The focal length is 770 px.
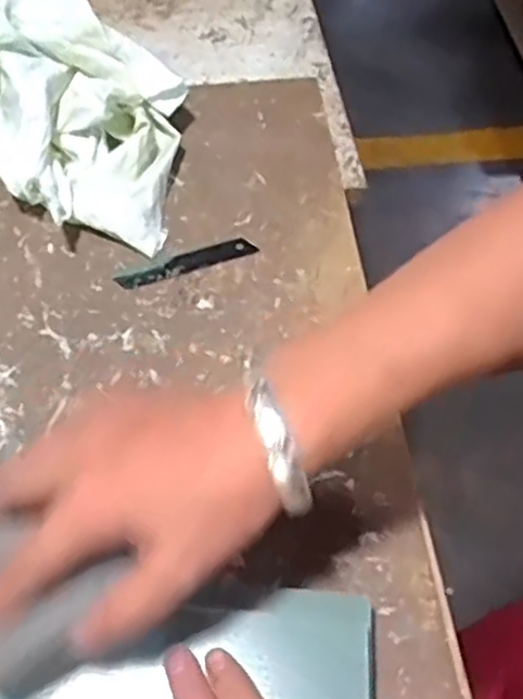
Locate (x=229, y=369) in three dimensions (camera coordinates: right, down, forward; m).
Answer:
(-0.020, 0.013, 0.486)

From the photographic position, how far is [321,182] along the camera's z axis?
576 millimetres

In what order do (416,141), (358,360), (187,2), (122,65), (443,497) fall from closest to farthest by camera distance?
(358,360), (122,65), (187,2), (443,497), (416,141)

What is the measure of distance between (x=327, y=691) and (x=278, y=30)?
0.579 m

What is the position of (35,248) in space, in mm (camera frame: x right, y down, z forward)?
(-161, -72, 540)

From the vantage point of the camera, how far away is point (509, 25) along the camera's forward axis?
2.011m

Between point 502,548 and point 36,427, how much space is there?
3.694ft

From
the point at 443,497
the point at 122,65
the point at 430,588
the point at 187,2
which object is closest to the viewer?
the point at 430,588

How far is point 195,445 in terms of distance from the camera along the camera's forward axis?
0.304m

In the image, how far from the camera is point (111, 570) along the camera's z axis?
31.2cm

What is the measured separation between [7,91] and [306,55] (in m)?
0.277

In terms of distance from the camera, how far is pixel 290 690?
353 millimetres

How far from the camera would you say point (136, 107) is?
0.563 metres

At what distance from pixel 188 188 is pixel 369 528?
28.5cm

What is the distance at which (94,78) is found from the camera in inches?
21.80

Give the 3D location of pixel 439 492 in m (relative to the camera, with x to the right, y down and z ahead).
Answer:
(0.313, 0.250, 1.361)

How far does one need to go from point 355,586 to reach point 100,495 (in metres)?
0.173

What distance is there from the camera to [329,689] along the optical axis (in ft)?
1.159

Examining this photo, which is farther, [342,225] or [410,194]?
[410,194]

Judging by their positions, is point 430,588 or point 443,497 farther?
point 443,497

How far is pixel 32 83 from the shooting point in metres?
0.527

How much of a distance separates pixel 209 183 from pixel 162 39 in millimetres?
209

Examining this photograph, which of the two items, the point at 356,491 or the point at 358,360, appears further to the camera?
the point at 356,491
